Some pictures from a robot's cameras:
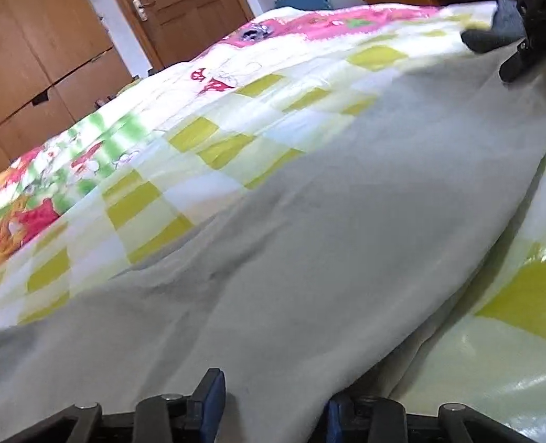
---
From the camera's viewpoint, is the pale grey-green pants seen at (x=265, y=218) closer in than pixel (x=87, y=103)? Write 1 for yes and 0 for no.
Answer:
1
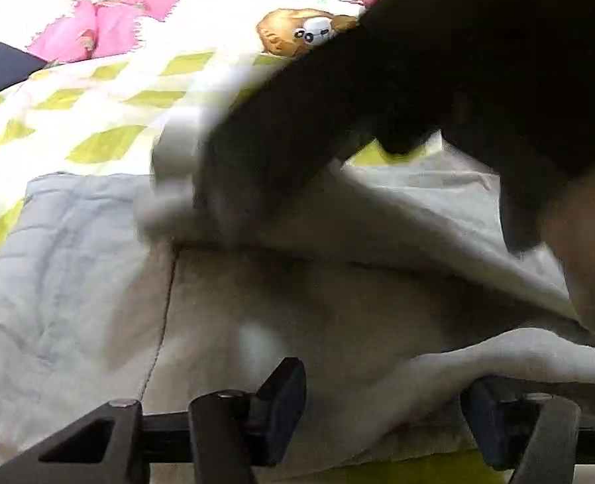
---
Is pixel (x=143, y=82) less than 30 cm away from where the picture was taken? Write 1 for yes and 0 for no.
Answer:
0
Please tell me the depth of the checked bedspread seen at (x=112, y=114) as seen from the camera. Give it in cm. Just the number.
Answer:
40.6
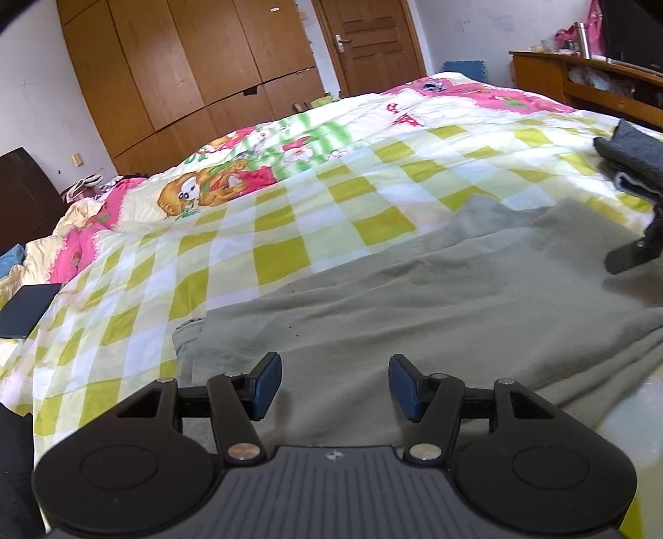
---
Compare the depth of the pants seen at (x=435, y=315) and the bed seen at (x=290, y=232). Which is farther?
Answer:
bed
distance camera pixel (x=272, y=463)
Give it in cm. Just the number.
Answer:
5.6
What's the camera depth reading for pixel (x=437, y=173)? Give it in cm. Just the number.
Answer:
38.4
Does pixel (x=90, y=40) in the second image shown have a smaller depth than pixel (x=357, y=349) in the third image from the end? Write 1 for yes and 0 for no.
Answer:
0
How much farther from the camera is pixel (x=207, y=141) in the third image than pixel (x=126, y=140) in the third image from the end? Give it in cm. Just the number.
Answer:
132.5
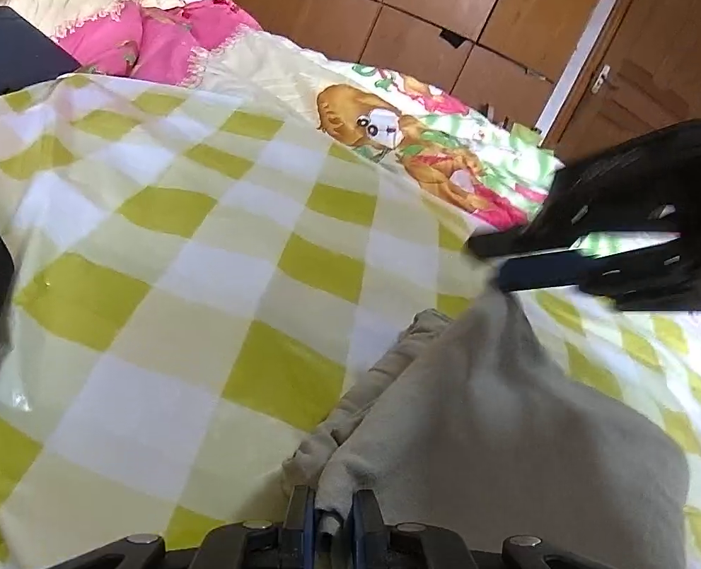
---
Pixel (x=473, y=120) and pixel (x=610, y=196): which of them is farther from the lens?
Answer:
pixel (x=473, y=120)
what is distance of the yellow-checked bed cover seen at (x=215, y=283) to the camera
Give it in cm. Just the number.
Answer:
28.3
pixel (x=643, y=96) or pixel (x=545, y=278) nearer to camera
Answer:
pixel (x=545, y=278)
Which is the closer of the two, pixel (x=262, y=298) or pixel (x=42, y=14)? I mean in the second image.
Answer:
pixel (x=262, y=298)
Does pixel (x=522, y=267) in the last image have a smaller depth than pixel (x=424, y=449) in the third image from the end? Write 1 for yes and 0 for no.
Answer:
0
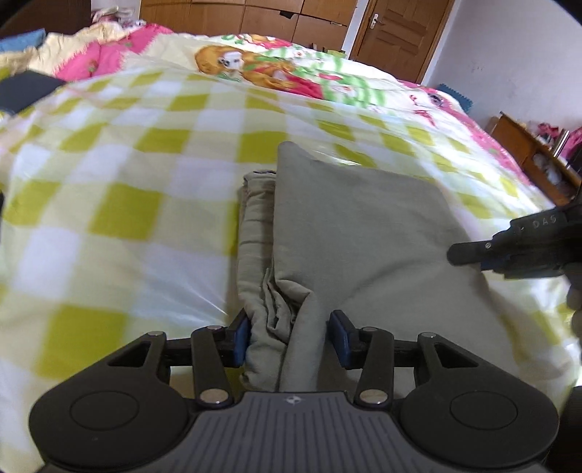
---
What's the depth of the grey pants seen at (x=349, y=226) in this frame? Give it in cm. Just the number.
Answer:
18.3
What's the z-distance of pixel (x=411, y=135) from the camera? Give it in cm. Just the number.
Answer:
48.2
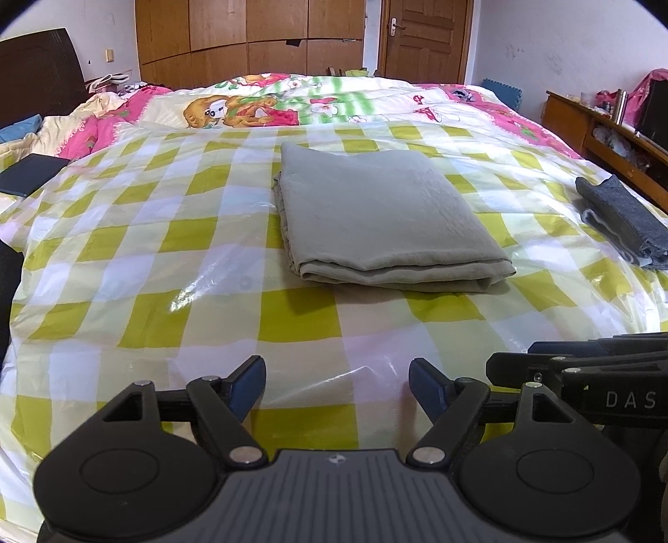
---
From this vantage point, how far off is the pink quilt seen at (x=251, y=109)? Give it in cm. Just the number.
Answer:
63.5
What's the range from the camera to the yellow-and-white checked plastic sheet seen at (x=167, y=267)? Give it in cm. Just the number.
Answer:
24.9
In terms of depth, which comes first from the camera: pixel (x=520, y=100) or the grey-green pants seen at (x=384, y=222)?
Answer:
grey-green pants seen at (x=384, y=222)
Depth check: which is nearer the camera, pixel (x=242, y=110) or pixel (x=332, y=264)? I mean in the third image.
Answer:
pixel (x=332, y=264)
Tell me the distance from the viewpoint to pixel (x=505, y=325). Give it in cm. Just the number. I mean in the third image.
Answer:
16.8
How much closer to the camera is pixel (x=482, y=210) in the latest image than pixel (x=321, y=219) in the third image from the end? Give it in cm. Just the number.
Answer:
6.2
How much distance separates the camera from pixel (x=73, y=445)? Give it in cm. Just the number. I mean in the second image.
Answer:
8.2
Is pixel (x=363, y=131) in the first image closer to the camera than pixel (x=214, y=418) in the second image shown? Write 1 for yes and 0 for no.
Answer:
0
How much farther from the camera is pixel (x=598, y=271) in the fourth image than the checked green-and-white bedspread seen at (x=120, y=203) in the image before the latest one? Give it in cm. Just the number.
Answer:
5.7
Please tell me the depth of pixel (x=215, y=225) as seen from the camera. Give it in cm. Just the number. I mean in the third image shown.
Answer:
43.8
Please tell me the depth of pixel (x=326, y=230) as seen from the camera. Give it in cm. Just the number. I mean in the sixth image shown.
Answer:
23.8
